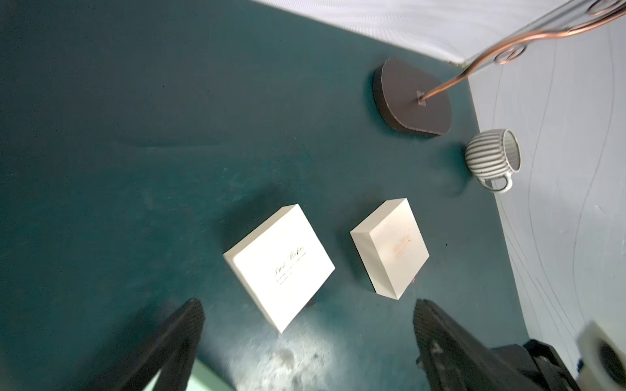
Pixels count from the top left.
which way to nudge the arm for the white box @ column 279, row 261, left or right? Should be left.
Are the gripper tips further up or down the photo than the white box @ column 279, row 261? The gripper tips are further down in the photo.
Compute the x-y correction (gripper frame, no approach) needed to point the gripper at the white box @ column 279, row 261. Move the gripper 1.1 inches to the left and 2.2 inches down.
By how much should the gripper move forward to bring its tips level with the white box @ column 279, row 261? It's 3.5 inches.
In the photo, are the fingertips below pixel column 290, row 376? No.
